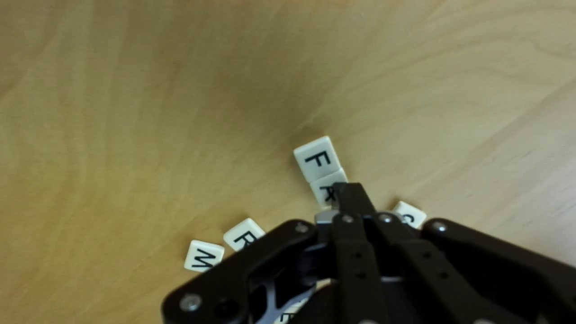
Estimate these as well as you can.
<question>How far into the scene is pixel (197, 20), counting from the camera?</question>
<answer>13.1 cm</answer>
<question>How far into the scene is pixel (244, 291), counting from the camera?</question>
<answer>9.1 cm</answer>
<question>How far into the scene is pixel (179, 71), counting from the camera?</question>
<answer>13.9 cm</answer>
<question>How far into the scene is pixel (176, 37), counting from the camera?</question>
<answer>13.3 cm</answer>
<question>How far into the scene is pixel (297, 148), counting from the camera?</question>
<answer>15.9 cm</answer>
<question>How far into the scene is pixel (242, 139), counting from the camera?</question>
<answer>15.6 cm</answer>
